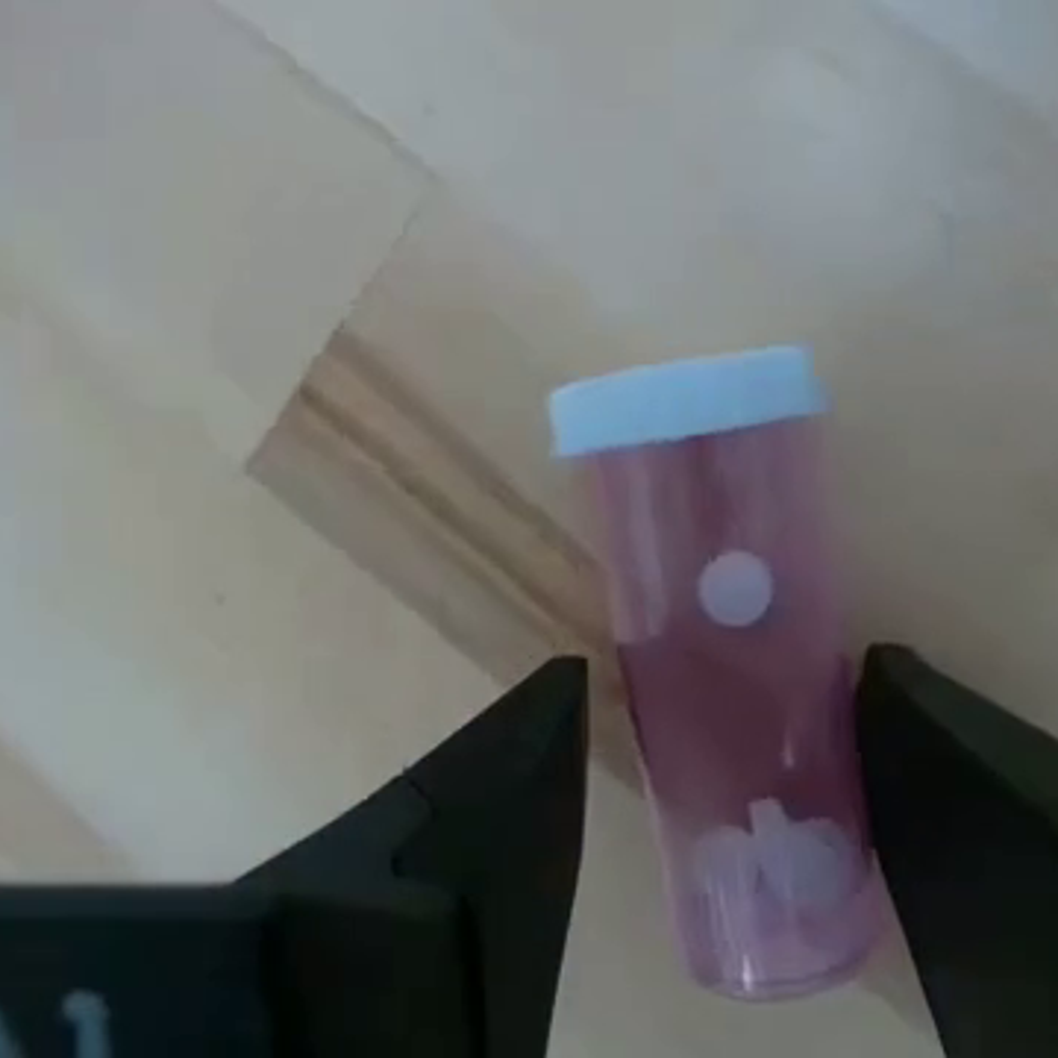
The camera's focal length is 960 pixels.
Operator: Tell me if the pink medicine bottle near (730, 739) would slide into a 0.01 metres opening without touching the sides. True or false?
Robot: False.
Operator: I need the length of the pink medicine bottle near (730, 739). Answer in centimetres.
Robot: About 6.6 centimetres.
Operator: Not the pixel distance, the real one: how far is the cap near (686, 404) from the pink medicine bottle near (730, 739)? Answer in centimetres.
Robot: About 3.4 centimetres.
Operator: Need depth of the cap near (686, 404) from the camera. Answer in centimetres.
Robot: About 9.0 centimetres.
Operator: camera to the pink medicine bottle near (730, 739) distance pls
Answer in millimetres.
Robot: About 96 millimetres.
